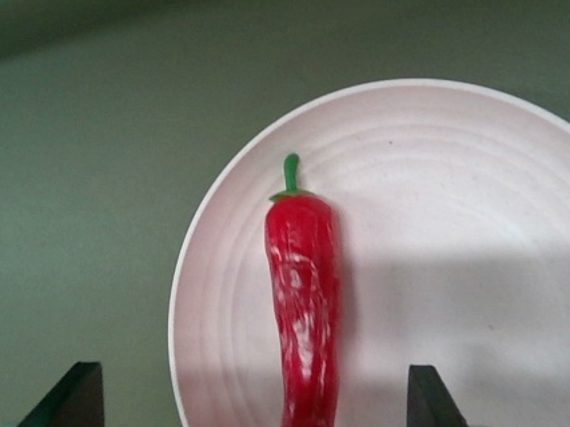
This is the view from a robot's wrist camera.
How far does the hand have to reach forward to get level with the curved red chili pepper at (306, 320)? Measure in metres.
approximately 0.037 m

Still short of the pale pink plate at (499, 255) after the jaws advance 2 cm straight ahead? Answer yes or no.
yes

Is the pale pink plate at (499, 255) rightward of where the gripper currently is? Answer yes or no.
yes

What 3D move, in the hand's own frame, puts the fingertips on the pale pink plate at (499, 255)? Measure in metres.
0.090 m right, 0.031 m up, 0.034 m forward

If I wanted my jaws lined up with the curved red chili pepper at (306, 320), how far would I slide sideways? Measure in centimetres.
1.7 cm right

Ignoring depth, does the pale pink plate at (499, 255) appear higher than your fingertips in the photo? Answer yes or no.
yes

